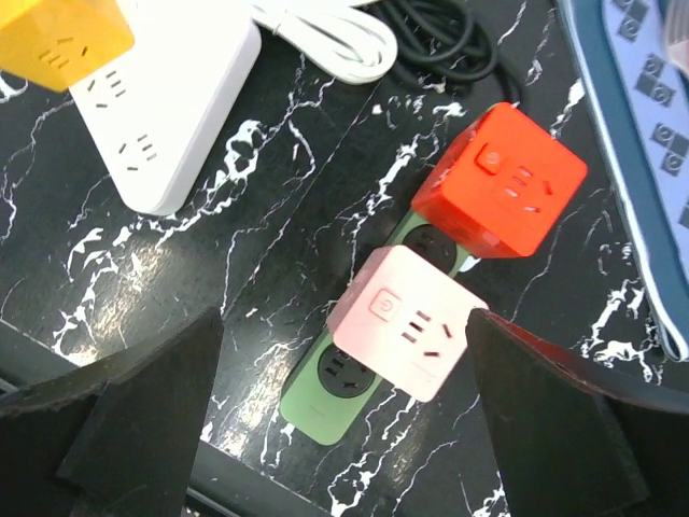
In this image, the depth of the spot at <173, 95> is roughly 24.4 centimeters.
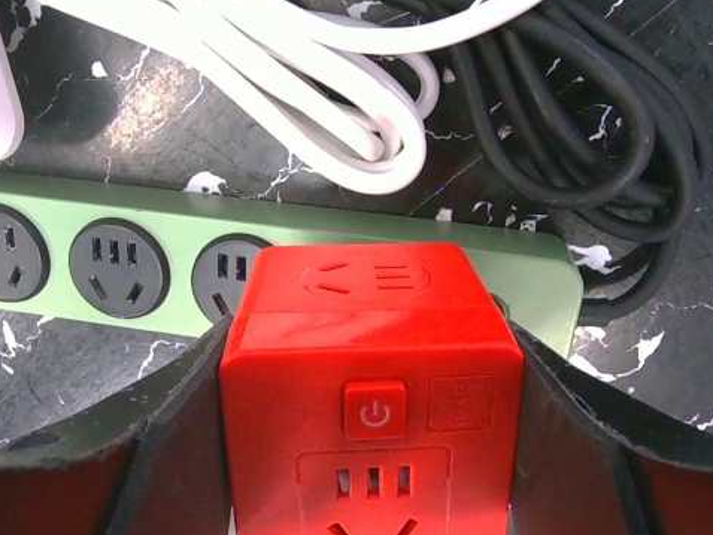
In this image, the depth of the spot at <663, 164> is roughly 17.4 centimeters.
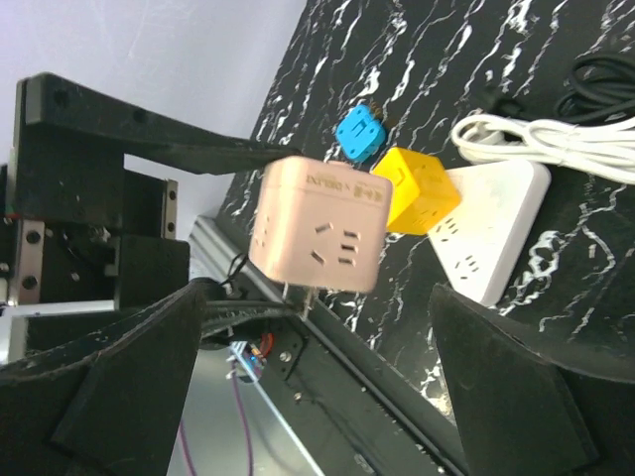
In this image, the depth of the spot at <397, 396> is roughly 42.6 centimeters.
